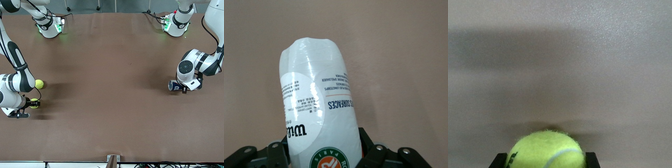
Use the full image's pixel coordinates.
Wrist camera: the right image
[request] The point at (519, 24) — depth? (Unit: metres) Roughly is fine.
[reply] Roughly 0.15m from the viewpoint.
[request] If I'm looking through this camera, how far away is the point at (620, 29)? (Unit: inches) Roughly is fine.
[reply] 6in, roughly.
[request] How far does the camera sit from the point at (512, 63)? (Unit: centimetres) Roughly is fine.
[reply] Roughly 16cm from the viewpoint.
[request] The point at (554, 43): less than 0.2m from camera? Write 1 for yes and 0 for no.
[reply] 1
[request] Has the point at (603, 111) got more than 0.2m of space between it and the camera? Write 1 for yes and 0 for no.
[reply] 0
